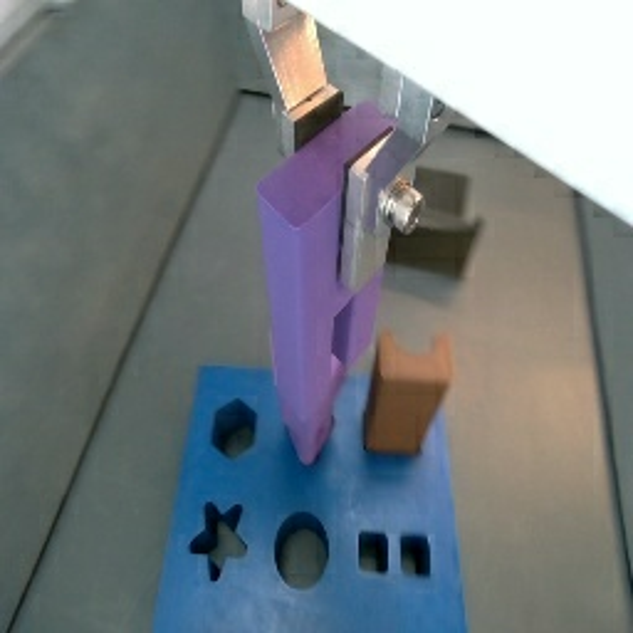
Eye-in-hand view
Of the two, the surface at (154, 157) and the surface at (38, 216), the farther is the surface at (154, 157).
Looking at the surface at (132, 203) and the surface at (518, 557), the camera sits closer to the surface at (518, 557).
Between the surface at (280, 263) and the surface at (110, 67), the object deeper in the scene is the surface at (110, 67).
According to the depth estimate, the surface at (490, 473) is 0.374 m from the camera.
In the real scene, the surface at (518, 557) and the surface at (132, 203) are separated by 0.497 m, point to point.
